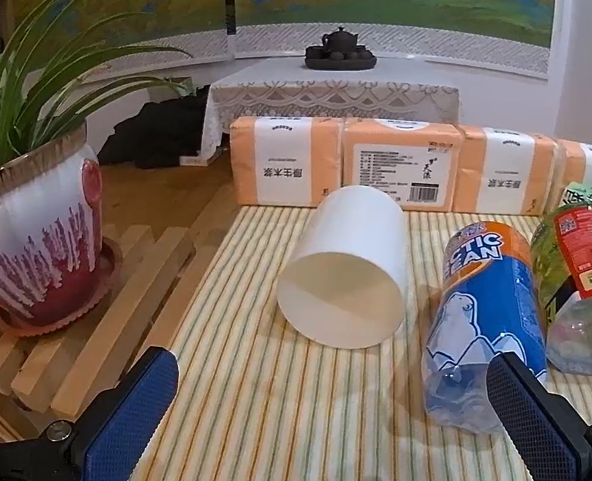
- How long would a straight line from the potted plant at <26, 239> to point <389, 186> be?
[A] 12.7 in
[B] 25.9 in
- [A]
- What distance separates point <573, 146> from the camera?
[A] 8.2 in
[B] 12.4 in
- [B]
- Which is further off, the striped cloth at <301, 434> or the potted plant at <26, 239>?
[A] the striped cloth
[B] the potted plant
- [B]
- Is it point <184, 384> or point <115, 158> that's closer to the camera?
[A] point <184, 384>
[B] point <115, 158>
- [A]
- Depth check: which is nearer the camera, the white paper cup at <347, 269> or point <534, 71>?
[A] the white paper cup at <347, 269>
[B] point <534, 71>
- [A]
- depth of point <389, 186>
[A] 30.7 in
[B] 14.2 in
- [B]
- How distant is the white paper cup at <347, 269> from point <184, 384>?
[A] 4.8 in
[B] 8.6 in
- [A]
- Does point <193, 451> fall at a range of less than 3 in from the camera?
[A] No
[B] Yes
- [A]
